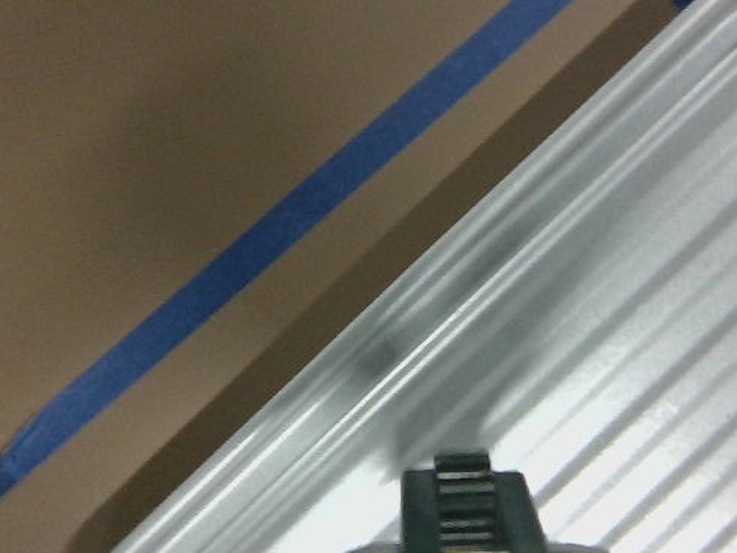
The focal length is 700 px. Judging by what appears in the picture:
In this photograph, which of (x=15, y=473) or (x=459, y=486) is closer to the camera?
(x=459, y=486)

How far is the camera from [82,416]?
0.577ft

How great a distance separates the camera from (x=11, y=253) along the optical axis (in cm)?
17.4

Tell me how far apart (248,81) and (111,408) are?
3.43 inches

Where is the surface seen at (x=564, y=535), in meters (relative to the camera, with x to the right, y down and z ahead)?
(0.050, 0.066, 0.174)

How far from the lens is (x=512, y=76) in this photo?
6.64 inches

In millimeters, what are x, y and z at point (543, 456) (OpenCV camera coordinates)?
(44, 45, 173)

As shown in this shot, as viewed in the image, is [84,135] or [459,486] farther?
[84,135]

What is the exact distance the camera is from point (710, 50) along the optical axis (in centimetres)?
16.4

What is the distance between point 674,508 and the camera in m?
0.17

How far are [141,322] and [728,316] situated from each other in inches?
5.75

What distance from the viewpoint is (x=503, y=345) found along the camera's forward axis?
0.17 m

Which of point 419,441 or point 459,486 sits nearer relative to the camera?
point 459,486

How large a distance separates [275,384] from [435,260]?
50 mm

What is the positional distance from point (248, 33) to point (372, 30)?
3.0cm

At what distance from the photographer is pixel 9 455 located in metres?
0.18

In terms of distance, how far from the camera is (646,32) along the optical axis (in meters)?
0.17

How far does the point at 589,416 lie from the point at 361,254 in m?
0.07

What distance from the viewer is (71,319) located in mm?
174

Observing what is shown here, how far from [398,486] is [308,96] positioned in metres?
0.10

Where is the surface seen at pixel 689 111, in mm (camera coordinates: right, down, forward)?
(79, -41, 167)
